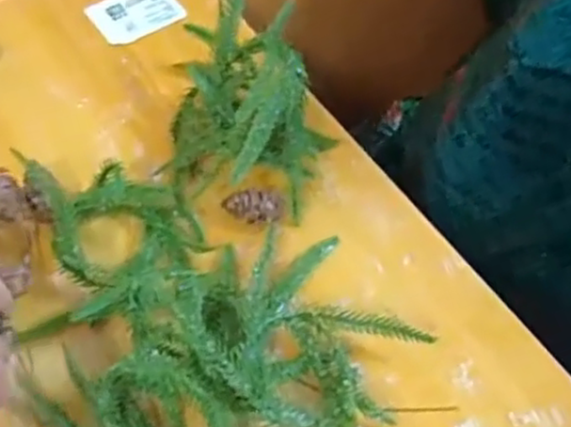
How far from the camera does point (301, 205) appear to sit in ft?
1.392

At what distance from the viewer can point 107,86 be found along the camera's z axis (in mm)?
478

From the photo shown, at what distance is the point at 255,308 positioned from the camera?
0.352 meters

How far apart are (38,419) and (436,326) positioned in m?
0.209

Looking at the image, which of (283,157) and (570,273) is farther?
(570,273)

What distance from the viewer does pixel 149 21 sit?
51.5 cm

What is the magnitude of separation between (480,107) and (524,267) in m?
0.138

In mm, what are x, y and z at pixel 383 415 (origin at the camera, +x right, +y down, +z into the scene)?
(48, 98, 344)

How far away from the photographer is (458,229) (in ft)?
1.986

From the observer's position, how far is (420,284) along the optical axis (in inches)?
15.37

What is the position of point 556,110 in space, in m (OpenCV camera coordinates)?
(0.192, -0.073, 0.501)

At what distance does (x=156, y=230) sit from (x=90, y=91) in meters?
0.127

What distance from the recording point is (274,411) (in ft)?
1.086

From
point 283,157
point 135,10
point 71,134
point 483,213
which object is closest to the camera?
point 283,157

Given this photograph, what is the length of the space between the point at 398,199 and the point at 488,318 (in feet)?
0.291

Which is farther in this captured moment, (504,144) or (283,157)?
(504,144)

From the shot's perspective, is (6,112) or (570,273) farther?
(570,273)

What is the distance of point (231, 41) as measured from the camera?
42.6 cm

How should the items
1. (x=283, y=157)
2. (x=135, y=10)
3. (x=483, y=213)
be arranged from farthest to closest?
(x=483, y=213), (x=135, y=10), (x=283, y=157)

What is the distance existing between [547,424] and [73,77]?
1.186 feet

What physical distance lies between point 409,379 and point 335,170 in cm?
13.8

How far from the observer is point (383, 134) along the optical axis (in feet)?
2.758

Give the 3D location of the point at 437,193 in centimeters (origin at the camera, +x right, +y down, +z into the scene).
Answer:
(13.2, -1.7, 61.1)
